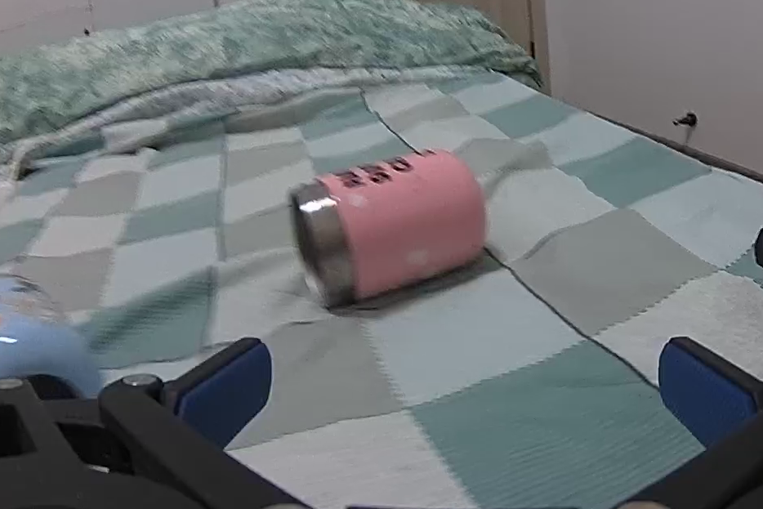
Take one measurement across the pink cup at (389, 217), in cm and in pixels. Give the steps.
True size ≈ 7.9 cm
Edge pixels: (374, 163), (409, 286)
Size in pixels = √((409 - 374)² + (286 - 163)²) = 128 px
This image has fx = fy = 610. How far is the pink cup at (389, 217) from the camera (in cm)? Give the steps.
Depth = focal length × true size / size in pixels = 610 × 7.9 / 128 = 37.6 cm
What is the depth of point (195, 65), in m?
0.819
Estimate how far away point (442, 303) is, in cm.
36.3
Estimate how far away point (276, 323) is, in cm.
35.4
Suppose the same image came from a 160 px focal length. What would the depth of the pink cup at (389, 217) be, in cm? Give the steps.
Depth = focal length × true size / size in pixels = 160 × 7.9 / 128 = 9.9 cm
